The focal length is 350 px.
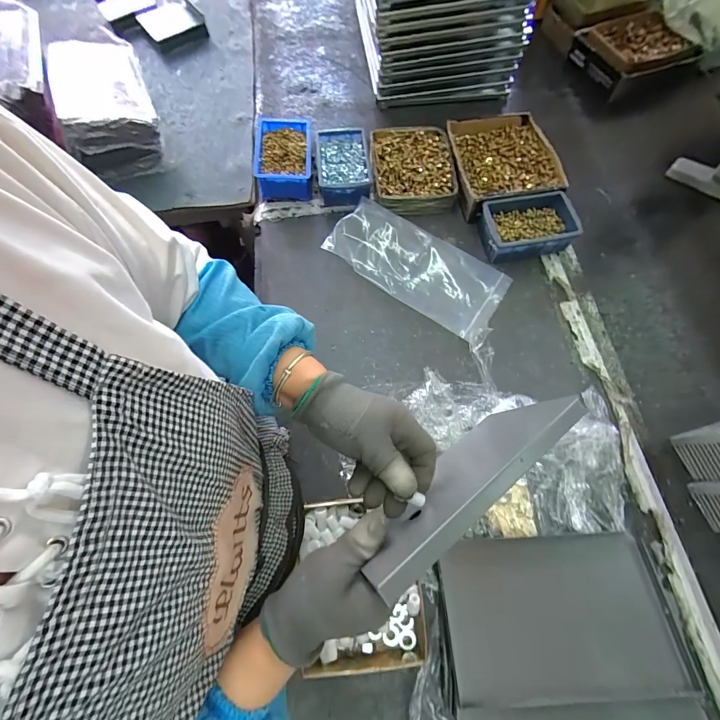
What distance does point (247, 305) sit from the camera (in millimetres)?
343

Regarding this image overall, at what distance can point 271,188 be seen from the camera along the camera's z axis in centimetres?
64.7

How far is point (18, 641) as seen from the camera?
0.464 feet

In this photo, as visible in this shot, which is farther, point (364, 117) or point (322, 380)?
point (364, 117)

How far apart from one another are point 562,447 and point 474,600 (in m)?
0.228

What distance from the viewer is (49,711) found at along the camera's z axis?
0.143 m

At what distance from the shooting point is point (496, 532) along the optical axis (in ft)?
1.482

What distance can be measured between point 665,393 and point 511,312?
0.847ft

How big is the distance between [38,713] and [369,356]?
1.513ft

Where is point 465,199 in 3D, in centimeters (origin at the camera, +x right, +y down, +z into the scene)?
(18.2, -27.8, 61.0)

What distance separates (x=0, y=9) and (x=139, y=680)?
1148 millimetres

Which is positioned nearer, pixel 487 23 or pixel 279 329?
pixel 279 329

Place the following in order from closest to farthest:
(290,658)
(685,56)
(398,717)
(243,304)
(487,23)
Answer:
(290,658)
(243,304)
(398,717)
(487,23)
(685,56)

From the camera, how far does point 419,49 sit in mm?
672

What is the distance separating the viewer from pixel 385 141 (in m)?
0.683

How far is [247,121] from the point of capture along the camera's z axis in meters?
0.760

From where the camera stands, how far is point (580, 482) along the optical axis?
47.8cm

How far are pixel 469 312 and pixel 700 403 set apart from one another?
1.220 feet

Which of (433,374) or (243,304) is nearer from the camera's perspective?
(243,304)

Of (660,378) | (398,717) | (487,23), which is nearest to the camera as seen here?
(398,717)

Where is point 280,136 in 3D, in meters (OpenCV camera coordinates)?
(-0.149, -0.421, 0.666)

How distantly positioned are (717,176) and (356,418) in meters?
0.851

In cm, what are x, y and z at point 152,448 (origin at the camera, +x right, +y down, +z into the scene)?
(-11.4, 4.8, 19.3)
